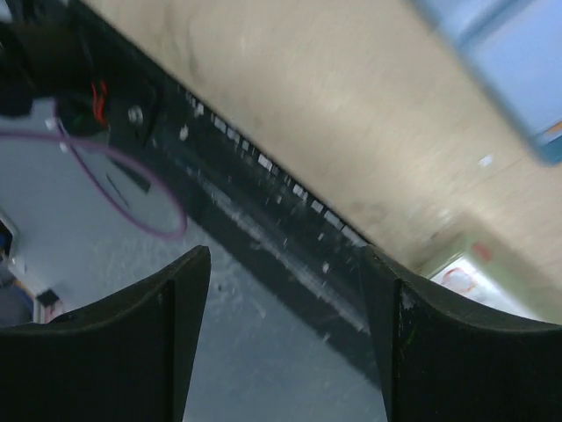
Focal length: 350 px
the depth at the surface at (477, 65)?
A) 320 mm
B) 188 mm
Answer:
B
Which one is less deep in the scene, the surface at (95, 324) or the surface at (320, 301)?
A) the surface at (320, 301)
B) the surface at (95, 324)
Answer:
B
Does the surface at (344, 351) lie farther from the camera than the surface at (54, 387)?
A) Yes
B) No
Answer:
A
Estimate the distance from the camera to the surface at (293, 302).
A) 108 mm
B) 328 mm
C) 188 mm
Answer:
B
Has the surface at (313, 253) got more than 100 mm of space between it and the camera?
A) Yes
B) No
Answer:
A
Could you work out the distance between the surface at (95, 324) and the surface at (344, 351)?
A) 292 mm
B) 565 mm
Answer:
A
